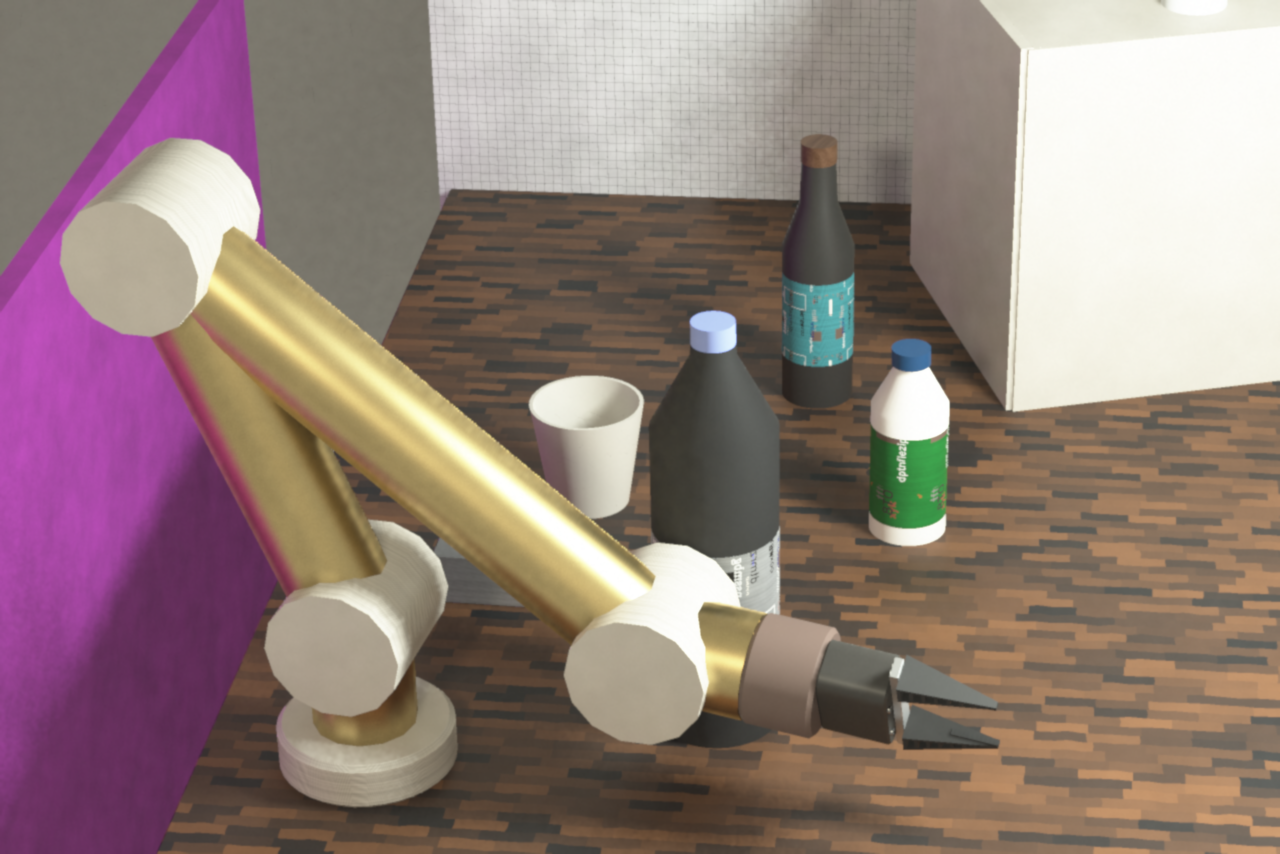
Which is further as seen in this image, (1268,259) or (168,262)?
(1268,259)

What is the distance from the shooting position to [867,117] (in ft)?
9.276

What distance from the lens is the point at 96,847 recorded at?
2513 millimetres

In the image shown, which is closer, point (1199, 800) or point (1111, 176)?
point (1199, 800)

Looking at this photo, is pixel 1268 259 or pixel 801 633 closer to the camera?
pixel 801 633

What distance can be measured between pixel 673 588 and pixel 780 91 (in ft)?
3.199

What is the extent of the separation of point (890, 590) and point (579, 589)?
0.392m

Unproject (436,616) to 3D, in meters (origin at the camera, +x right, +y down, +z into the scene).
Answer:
(-0.140, 0.130, 2.041)

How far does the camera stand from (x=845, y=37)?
9.158ft

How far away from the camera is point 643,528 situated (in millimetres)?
2340

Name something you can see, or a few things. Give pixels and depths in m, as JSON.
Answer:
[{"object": "cup", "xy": [588, 440], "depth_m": 2.307}]

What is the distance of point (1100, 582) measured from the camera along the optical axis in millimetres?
2255

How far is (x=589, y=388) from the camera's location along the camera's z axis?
2.380m

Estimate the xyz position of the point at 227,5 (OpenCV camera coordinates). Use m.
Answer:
(-0.390, -0.398, 2.814)

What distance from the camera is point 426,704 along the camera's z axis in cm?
206.8

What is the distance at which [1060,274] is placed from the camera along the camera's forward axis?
8.008 ft

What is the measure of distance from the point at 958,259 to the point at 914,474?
366 mm

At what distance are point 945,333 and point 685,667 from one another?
2.560 ft
